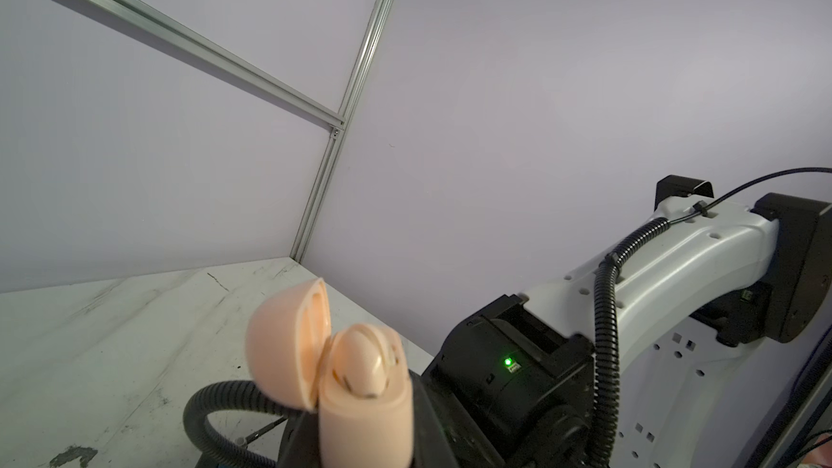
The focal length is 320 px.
Should a planner that only sees the right half of the picture be able to grasp the lid?
(A) yes (B) no
(B)
If the arm reached for the image centre instead of the lid, which way would it be off from the lid, left or right?
(A) right (B) left
(A)
